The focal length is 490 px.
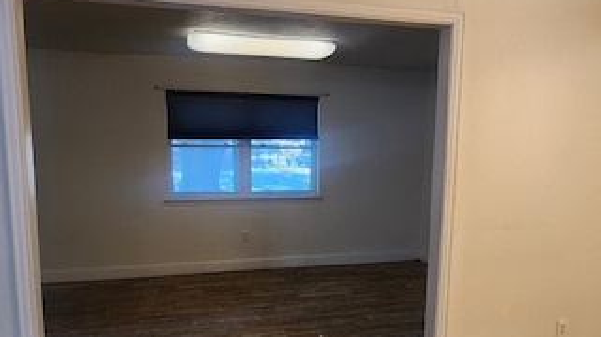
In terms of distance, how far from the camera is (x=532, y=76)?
258 centimetres

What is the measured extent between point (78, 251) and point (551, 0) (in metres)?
4.68

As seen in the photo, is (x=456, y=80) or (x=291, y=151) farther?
(x=291, y=151)

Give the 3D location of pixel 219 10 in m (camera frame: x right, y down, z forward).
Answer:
(-0.35, -0.68, 2.25)

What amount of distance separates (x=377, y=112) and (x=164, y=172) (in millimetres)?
2499

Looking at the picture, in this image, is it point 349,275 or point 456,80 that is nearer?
point 456,80

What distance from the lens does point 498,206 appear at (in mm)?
2574

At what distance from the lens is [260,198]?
551 centimetres

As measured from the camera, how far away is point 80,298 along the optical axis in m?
4.44

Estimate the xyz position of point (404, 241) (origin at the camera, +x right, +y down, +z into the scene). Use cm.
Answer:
(129, 93, 598)

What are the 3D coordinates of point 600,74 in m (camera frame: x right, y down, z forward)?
(1.62, -0.50, 2.68)

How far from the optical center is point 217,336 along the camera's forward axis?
356 cm

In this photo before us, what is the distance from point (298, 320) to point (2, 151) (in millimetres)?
2574

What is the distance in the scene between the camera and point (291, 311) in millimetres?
4093

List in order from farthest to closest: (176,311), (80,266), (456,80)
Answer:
(80,266) > (176,311) > (456,80)

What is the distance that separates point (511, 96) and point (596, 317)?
1429 millimetres

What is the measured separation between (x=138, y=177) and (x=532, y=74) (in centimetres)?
396

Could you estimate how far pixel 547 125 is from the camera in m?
2.62

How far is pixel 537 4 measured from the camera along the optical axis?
2.57 meters

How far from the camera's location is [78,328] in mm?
3692

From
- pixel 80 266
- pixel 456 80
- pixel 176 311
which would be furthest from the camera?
pixel 80 266

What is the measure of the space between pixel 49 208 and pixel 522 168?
4.44 m
